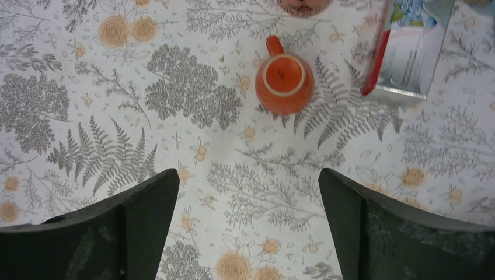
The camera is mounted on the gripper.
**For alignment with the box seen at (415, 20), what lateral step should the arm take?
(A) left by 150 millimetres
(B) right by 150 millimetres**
B

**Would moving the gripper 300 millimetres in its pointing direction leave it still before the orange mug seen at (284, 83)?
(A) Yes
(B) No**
B

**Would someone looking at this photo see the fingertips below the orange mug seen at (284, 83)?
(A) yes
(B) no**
A

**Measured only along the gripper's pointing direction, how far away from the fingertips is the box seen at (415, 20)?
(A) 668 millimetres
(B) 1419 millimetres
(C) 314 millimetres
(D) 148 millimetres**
D

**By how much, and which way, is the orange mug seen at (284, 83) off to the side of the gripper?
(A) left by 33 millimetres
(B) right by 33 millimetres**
B

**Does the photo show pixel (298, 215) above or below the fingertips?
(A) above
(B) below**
B

